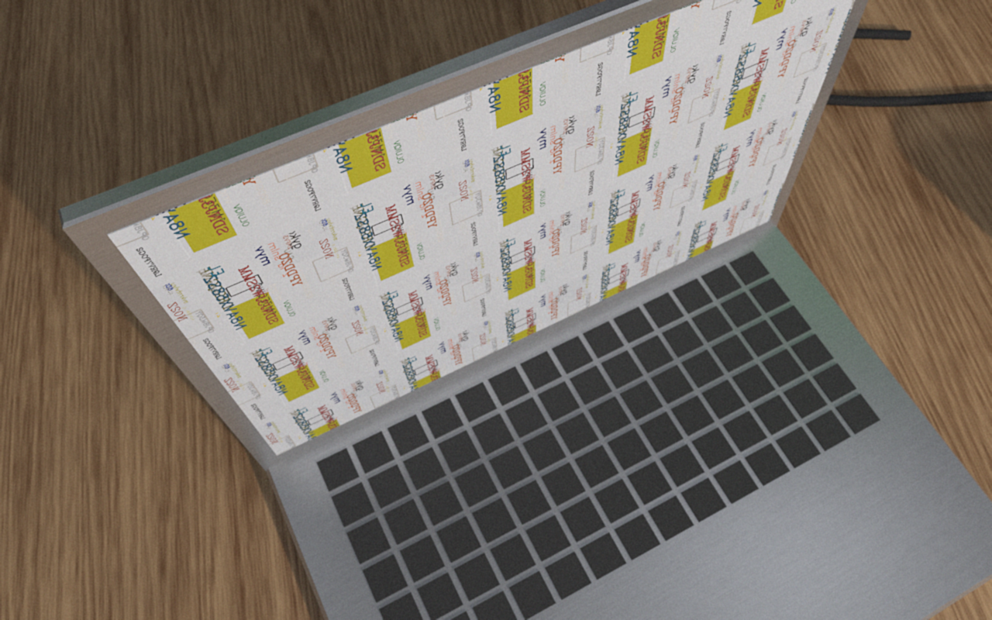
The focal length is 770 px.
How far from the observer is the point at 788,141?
1.233ft

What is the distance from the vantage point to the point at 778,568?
36.1 cm

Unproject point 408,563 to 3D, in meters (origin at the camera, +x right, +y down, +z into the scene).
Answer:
(-0.041, 0.118, 0.359)

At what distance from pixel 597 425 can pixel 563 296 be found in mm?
68

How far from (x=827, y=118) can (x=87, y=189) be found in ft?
1.506

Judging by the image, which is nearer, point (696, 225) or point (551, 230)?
point (551, 230)

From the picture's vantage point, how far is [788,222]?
0.457 m

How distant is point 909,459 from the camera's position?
1.261 feet

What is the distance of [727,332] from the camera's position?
16.21 inches

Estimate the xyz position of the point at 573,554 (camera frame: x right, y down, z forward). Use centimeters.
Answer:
(3.6, 11.5, 36.2)

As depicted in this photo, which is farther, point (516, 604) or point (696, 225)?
point (696, 225)

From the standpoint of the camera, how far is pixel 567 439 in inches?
15.16

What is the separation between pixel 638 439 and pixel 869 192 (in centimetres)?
22.2

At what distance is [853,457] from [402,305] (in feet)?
0.782

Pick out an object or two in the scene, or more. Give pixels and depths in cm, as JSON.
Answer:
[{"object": "laptop", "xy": [556, 335], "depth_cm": 41.1}]

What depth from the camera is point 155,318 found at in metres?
0.264

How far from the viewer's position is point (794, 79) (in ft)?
1.106

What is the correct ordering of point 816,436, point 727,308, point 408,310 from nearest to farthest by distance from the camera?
1. point 408,310
2. point 816,436
3. point 727,308
